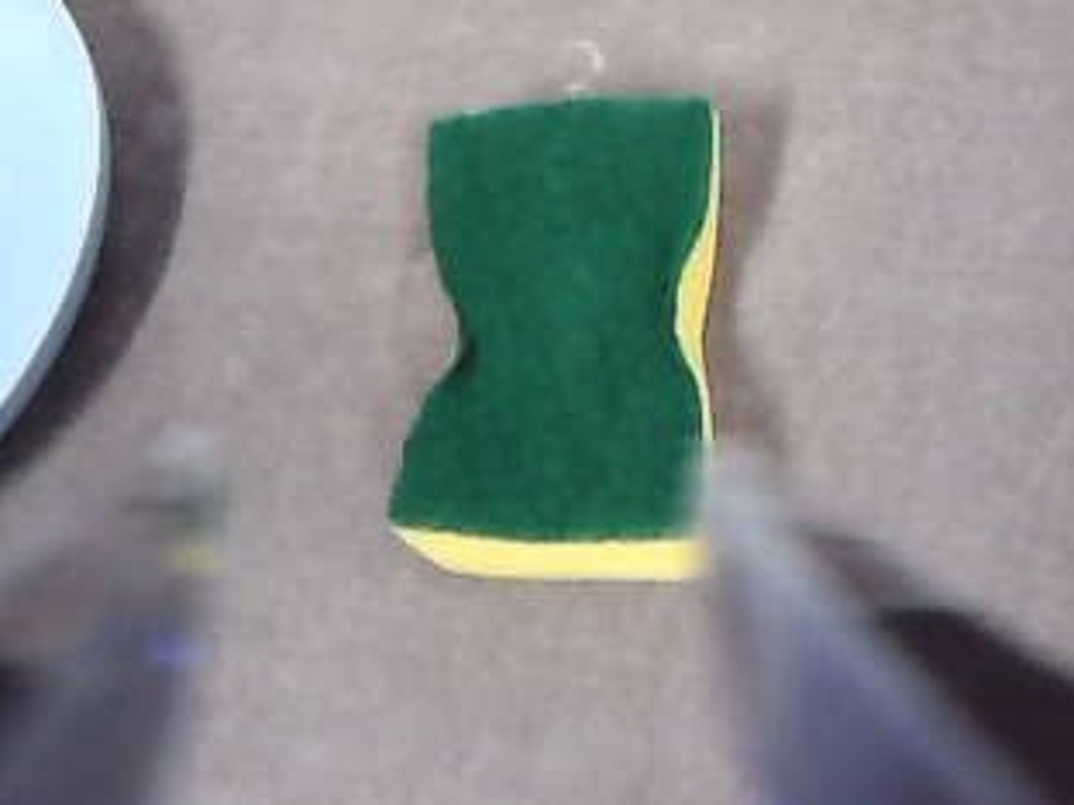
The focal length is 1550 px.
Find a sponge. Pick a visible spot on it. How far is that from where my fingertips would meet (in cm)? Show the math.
Where the fingertips would meet: at (473, 560), depth ≈ 12.3 cm
Sponge: at (552, 448), depth ≈ 31.5 cm
Ahead = object depth - fingertip depth = 31.5 - 12.3 = 19.2 cm
Right of the fingertips ≈ 1.8 cm
Down from the fingertips ≈ 2.4 cm
Total distance = √(ahead² + right² + down²) = √(19.2² + 1.8² + 2.4²) = 19.4 cm
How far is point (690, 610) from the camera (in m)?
0.33
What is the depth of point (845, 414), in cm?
33.2
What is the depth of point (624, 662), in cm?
32.6
